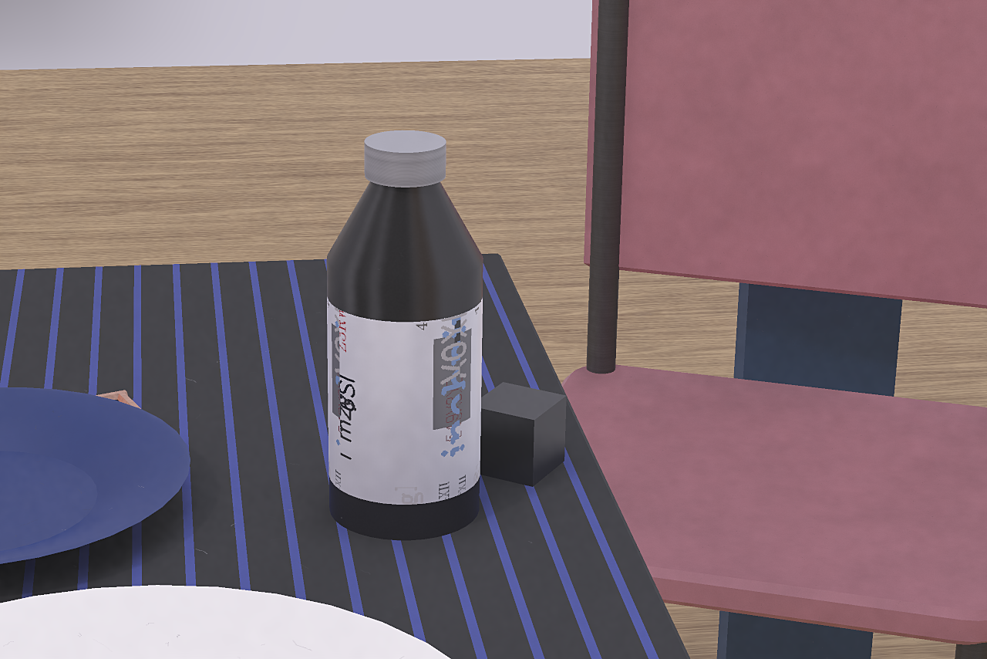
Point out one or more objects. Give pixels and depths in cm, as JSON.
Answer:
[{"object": "block", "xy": [521, 433], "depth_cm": 87.0}]

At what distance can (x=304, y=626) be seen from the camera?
732mm

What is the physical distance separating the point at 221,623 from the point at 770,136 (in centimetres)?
131.3

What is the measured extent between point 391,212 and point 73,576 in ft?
0.58

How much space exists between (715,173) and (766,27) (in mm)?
144

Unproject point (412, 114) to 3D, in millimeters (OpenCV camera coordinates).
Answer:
(-172, -459, 4681)

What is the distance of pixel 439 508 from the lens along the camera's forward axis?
2.716 feet

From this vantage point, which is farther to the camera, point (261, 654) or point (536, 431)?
point (536, 431)

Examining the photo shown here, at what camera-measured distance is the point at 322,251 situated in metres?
3.83

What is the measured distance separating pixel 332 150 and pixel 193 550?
3629mm

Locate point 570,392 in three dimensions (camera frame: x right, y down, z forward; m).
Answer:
(0.071, 0.059, 2.040)

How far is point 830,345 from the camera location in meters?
2.20

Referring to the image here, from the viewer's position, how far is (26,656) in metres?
0.72

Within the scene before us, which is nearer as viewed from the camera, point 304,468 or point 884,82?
point 304,468

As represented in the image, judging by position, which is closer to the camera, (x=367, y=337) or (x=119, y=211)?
(x=367, y=337)

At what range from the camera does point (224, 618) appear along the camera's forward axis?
738mm

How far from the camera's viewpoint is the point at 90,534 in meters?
0.80

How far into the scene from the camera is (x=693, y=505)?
5.955 ft
